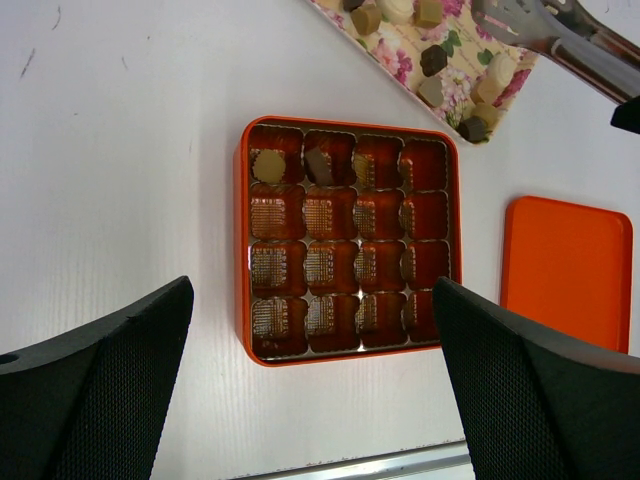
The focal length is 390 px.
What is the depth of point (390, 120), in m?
0.38
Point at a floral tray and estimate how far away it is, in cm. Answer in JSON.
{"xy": [396, 45], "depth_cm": 37.8}
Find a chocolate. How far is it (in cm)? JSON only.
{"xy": [434, 60], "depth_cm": 37.4}
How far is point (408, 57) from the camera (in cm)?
38.2
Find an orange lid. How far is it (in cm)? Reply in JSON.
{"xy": [567, 250], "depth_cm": 43.8}
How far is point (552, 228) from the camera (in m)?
0.43
